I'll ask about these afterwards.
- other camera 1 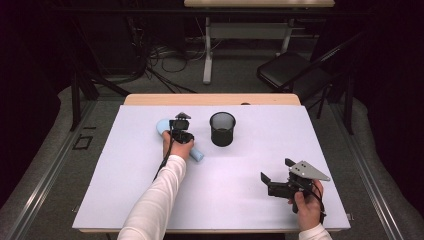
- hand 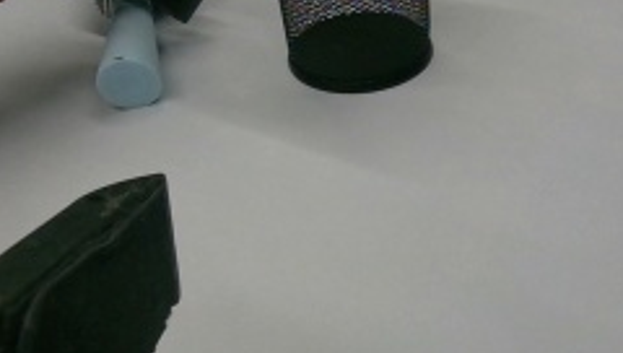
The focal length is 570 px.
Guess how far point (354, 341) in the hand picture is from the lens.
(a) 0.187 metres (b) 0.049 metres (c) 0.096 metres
a
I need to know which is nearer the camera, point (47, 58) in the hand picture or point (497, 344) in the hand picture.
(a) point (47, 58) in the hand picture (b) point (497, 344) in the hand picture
b
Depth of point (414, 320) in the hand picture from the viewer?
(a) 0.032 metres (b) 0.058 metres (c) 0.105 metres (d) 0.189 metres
d
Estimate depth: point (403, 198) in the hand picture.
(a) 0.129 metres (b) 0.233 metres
b
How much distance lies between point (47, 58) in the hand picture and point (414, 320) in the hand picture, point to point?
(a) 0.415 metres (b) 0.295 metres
b
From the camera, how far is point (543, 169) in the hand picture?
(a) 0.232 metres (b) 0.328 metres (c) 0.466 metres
a
